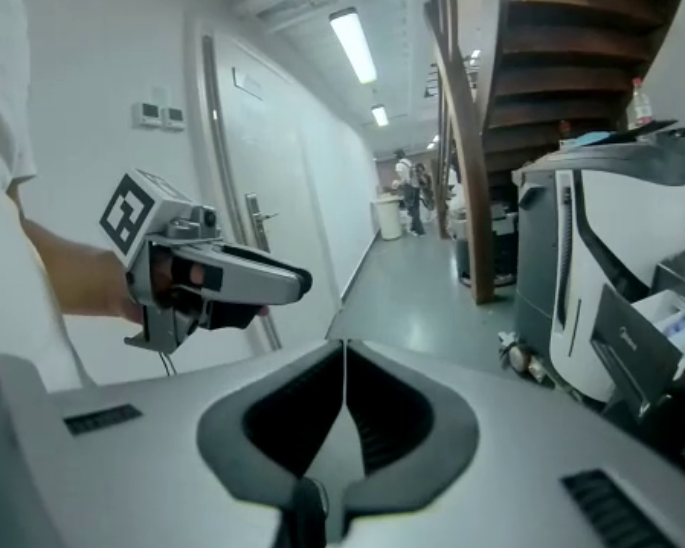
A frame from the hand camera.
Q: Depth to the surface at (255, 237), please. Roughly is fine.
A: 1.10 meters
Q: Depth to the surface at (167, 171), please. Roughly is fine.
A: 0.67 meters
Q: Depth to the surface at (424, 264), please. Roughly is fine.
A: 2.79 meters
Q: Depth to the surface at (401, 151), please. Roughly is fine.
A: 3.45 meters
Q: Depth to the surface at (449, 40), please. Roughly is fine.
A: 0.96 meters
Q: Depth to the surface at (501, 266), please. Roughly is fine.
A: 1.82 meters
